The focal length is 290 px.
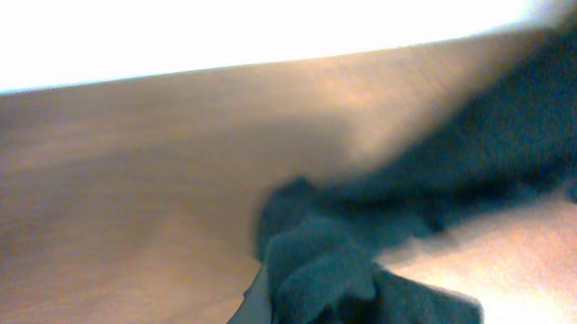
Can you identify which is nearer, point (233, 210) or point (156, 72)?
point (233, 210)

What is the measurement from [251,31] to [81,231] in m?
0.379

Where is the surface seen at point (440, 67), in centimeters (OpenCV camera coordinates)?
(30.2, -19.0, 58.2)

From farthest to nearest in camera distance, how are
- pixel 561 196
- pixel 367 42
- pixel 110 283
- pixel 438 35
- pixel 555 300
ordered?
pixel 438 35 → pixel 367 42 → pixel 561 196 → pixel 555 300 → pixel 110 283

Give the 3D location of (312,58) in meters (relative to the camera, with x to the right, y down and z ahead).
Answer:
(0.043, -0.199, 0.555)

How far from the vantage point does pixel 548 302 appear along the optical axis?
352mm

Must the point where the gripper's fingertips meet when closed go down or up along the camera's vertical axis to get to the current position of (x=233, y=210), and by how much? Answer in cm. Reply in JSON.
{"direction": "down", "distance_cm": 2.7}

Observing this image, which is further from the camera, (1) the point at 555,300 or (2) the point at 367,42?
(2) the point at 367,42

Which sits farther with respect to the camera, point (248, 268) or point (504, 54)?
point (504, 54)

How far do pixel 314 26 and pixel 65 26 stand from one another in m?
0.372

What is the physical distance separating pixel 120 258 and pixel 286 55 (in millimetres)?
425

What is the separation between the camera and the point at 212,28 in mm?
459

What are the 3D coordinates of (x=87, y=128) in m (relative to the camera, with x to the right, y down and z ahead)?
(-0.291, -0.050, 0.417)

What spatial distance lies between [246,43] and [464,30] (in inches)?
19.97

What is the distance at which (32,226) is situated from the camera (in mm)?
336

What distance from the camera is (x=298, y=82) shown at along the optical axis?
1.691 feet

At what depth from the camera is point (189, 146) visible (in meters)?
0.419

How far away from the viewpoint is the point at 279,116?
467mm

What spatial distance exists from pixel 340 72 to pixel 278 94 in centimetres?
13.3

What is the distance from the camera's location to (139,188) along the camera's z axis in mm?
376

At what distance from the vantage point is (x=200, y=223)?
0.359 meters

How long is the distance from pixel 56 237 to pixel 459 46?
30.76 inches

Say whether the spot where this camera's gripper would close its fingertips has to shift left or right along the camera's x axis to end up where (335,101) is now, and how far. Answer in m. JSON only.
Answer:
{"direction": "right", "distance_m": 0.080}

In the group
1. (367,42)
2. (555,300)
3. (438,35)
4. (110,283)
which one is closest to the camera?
(110,283)

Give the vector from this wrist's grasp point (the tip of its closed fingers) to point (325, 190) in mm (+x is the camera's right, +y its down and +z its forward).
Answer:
(51, 4, 309)

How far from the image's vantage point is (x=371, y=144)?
1.496 ft

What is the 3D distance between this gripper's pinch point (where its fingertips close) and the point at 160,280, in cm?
28.2
